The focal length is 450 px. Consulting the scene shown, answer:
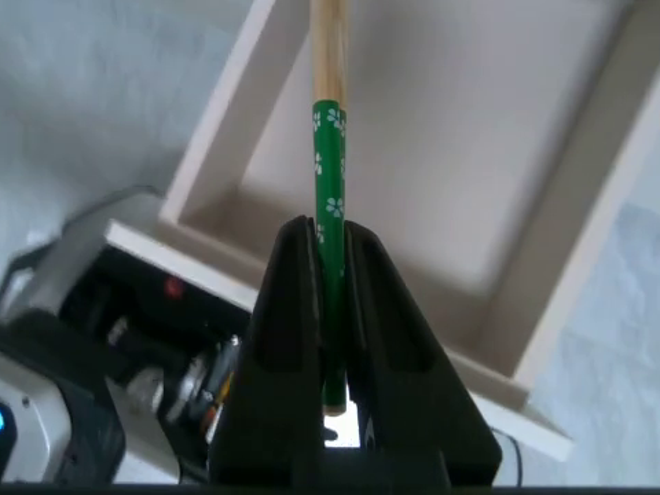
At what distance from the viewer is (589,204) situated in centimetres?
40.4

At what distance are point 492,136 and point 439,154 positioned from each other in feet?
0.205

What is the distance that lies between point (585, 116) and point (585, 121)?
0.40 inches

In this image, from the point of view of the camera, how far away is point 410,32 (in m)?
0.531

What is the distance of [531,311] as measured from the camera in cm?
42.6

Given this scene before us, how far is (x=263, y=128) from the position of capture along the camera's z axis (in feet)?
1.765

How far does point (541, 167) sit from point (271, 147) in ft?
1.023

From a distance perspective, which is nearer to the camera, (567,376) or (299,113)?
(299,113)

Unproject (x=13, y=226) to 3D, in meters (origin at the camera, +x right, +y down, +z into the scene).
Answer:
(-0.726, -0.049, 0.970)

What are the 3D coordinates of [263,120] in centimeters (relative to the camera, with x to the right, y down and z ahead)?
(-7.9, -14.9, 52.5)

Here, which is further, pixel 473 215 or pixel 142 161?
pixel 142 161

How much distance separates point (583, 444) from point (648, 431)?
0.108 meters

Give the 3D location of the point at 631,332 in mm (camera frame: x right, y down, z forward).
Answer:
(539, 152, 848)

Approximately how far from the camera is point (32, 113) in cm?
95.6

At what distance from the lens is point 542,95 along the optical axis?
52.6 cm

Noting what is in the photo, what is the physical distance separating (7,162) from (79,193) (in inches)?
7.57

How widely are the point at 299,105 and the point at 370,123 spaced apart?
3.51 inches

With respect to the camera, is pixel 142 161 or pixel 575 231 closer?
pixel 575 231

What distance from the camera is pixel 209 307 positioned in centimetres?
72.7

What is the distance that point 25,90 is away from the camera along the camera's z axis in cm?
95.9

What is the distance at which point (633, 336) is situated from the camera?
0.848 meters
